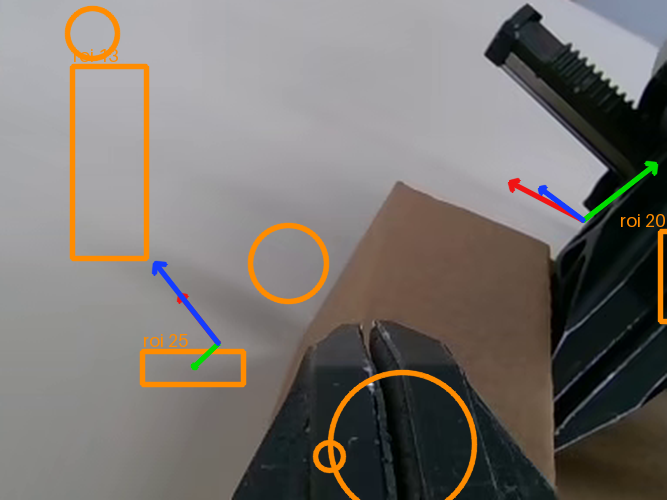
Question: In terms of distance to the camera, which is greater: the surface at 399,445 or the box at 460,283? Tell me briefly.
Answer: The box at 460,283 is the farther one.

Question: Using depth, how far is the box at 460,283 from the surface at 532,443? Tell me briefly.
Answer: Best guess: 3.1 centimeters.

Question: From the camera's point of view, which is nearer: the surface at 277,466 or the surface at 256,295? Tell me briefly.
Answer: The surface at 277,466 sits closer.

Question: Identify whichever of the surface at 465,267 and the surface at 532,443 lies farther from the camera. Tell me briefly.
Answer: Probably the surface at 465,267.

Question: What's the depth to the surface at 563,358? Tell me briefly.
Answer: Roughly 11.8 centimeters from the viewpoint.

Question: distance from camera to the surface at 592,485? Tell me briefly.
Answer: It's 11.1 centimeters away.

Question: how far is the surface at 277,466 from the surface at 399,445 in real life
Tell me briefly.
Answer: 1.2 centimeters

